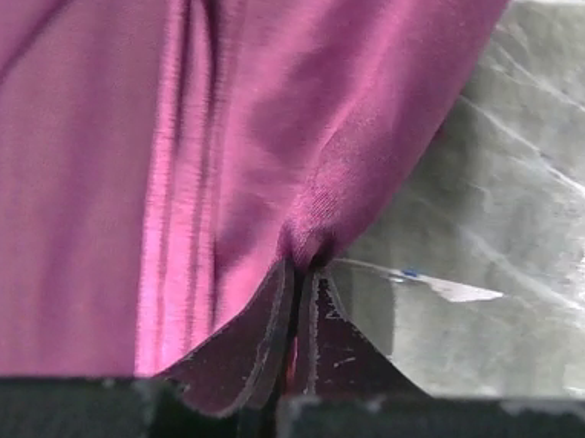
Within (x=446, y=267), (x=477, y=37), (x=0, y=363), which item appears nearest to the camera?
(x=477, y=37)

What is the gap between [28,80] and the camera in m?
0.196

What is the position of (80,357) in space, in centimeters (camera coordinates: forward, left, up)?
(22.0, 7.6, -5.0)

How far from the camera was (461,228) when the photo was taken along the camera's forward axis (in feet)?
0.543

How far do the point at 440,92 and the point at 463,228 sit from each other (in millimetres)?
39

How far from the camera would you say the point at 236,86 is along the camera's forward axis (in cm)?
17.4

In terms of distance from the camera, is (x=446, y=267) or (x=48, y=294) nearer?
(x=446, y=267)

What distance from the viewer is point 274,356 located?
89mm

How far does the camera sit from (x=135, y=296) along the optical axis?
20.5 centimetres

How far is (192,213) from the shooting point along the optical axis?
0.620ft

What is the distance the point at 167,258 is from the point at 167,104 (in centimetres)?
4.9

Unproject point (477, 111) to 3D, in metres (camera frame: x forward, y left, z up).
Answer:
(0.156, -0.049, 0.029)

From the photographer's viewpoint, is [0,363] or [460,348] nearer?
[460,348]

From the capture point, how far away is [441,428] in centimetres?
3.2

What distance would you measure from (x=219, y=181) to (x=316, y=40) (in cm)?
5.2

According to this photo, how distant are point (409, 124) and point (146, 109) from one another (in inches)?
3.31

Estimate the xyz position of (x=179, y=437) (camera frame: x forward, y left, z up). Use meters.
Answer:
(0.042, 0.008, -0.015)

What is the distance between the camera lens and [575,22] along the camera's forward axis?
14.3 cm

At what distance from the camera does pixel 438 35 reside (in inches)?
5.76

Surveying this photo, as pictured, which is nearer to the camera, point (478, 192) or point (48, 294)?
point (478, 192)

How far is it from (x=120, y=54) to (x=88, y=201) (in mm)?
50

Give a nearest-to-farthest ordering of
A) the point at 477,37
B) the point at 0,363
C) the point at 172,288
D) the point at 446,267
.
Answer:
1. the point at 477,37
2. the point at 446,267
3. the point at 172,288
4. the point at 0,363
